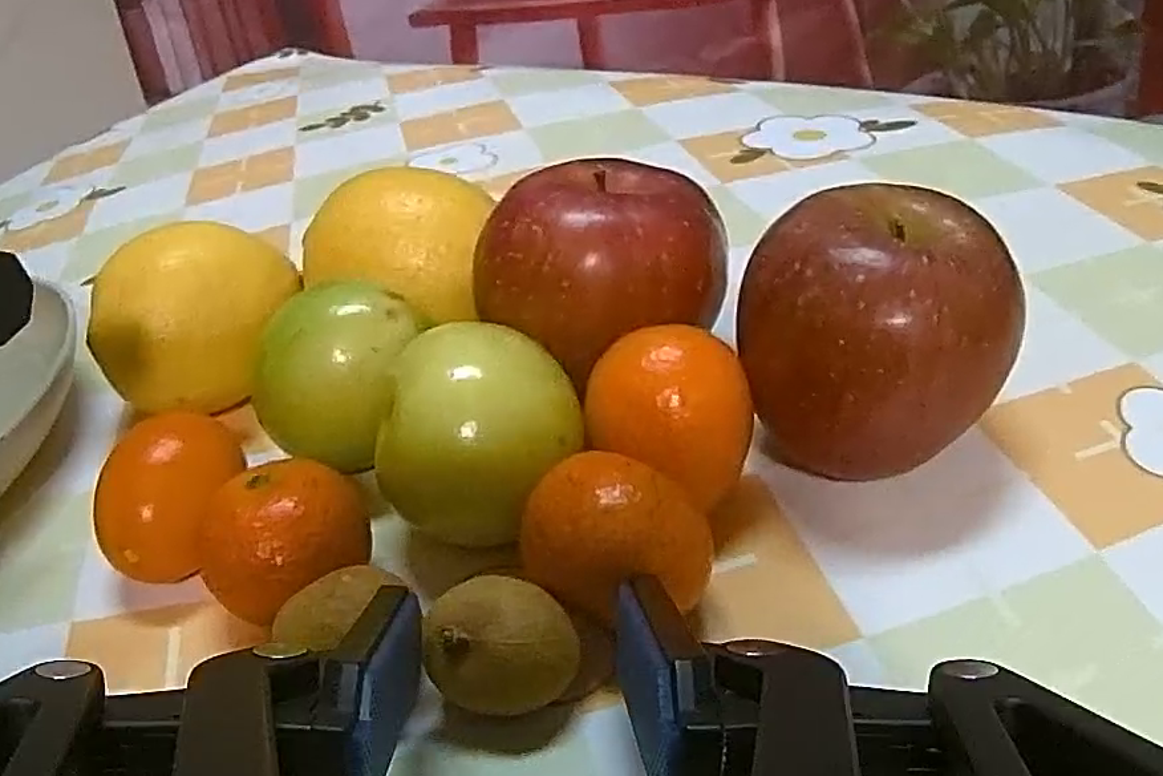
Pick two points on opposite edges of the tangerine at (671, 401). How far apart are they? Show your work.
True span ≈ 3.6 cm
Edge pixels: (599, 360), (749, 446)
Span in pixels = sqrt((749 - 599)^2 + (446 - 360)^2) = 173 px
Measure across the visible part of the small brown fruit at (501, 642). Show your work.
True span ≈ 2.5 cm
Edge pixels: (501, 574), (501, 715)
Span in pixels = 715 - 574 = 141 px
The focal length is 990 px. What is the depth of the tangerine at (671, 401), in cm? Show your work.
Distance from the camera = focal length * true span / span in pixels = 990 * 3.6 / 173 = 20.6 cm
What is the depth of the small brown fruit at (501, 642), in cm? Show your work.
Distance from the camera = focal length * true span / span in pixels = 990 * 2.5 / 141 = 17.6 cm
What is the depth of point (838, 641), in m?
0.177
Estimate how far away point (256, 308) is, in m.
0.267
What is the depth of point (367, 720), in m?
0.099
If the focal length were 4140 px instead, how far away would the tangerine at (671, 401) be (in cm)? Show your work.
Distance from the camera = focal length * true span / span in pixels = 4140 * 3.6 / 173 = 86.2 cm
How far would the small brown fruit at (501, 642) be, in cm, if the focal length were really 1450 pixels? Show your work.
Distance from the camera = focal length * true span / span in pixels = 1450 * 2.5 / 141 = 25.7 cm
